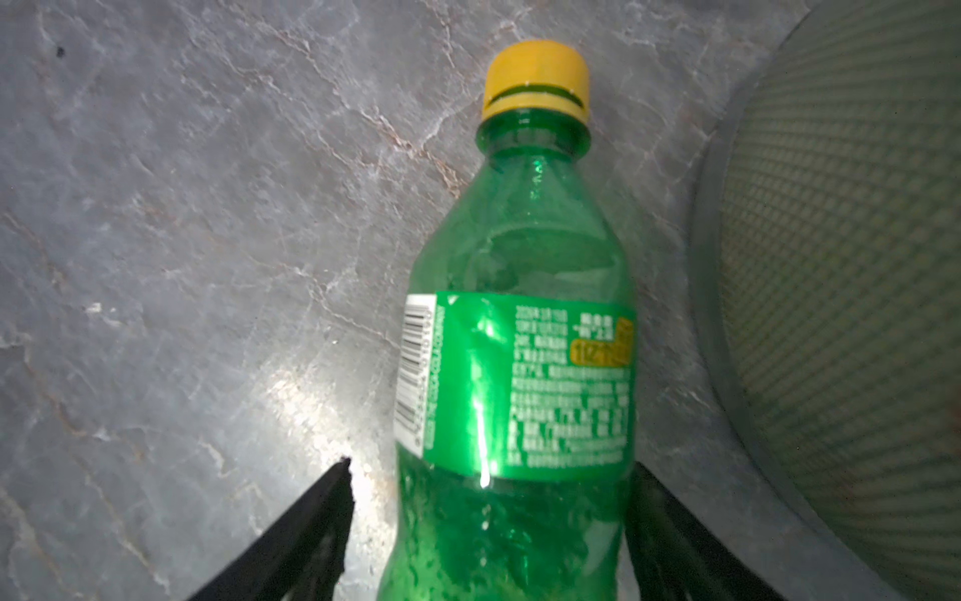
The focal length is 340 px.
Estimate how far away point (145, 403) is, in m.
0.125
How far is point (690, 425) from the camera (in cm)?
12.1
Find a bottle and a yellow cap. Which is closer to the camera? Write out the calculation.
Bottle: pixel (515, 407), depth ≈ 6.2 cm
Yellow cap: pixel (538, 76), depth ≈ 8.5 cm
Compare the depths: 6.2 < 8.5
Closer: bottle
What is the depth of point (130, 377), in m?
0.126
